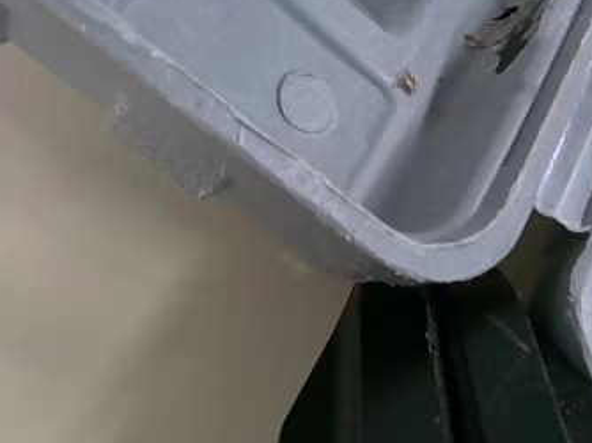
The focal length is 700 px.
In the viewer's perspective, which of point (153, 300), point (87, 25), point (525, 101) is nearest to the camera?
point (87, 25)

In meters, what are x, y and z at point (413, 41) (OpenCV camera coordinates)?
(0.016, -0.025, 0.094)

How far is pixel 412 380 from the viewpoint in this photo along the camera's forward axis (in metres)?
0.06

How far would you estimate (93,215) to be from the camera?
0.338 feet

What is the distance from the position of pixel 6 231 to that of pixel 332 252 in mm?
54

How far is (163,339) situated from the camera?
0.10 meters

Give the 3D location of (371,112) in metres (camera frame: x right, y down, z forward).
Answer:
(0.010, -0.014, 0.088)

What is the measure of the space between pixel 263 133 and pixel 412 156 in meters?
0.03

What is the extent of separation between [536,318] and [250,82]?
0.138 ft

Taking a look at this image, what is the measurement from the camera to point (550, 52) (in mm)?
82

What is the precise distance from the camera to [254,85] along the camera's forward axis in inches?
3.21

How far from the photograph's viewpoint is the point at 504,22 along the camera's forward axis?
95 millimetres

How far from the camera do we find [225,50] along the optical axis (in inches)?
3.20

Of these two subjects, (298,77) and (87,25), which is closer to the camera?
(87,25)

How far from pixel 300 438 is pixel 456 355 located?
0.02 meters

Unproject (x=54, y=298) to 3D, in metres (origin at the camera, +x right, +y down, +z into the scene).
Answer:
(-0.033, 0.011, 0.099)

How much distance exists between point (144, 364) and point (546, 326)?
54 mm

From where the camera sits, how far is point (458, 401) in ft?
0.21

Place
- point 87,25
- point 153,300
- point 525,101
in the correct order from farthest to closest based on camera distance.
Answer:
point 153,300, point 525,101, point 87,25

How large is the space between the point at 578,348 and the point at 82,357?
2.52 inches

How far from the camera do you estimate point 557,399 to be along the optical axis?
63mm

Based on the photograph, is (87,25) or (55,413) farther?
(55,413)
